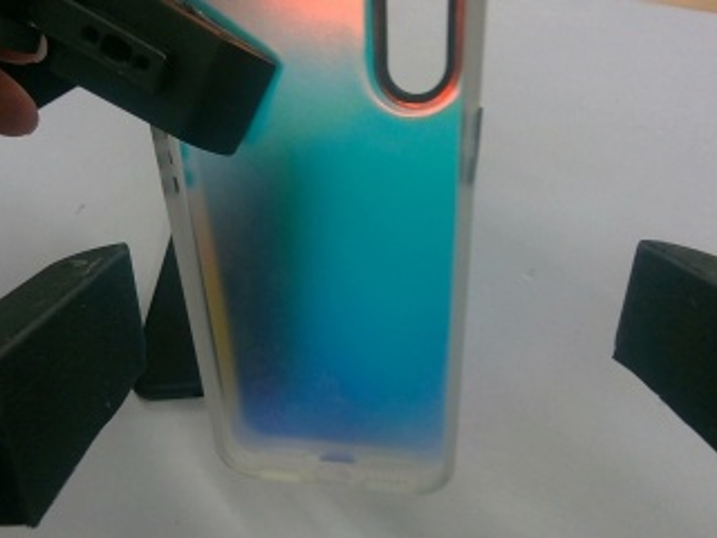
- depth at the surface at column 72, row 404: 6.7 cm
- depth at the surface at column 364, row 198: 11.9 cm
- depth at the surface at column 641, row 30: 33.1 cm
